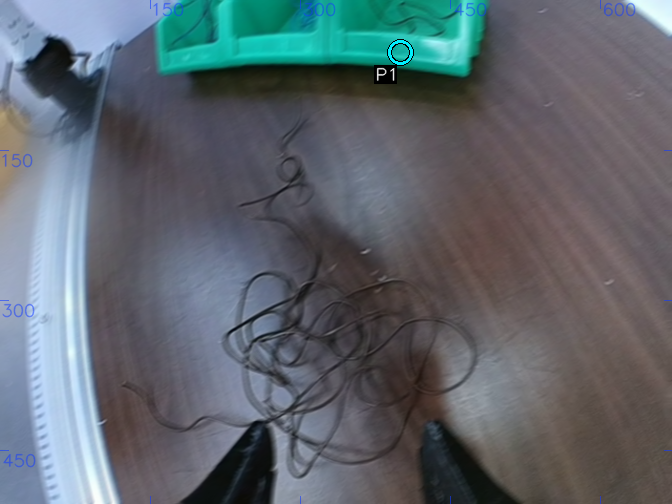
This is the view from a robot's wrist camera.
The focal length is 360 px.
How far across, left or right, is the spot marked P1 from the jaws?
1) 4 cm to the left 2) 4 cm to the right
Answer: 2
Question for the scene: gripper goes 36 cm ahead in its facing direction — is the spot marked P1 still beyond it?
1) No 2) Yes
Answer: 1
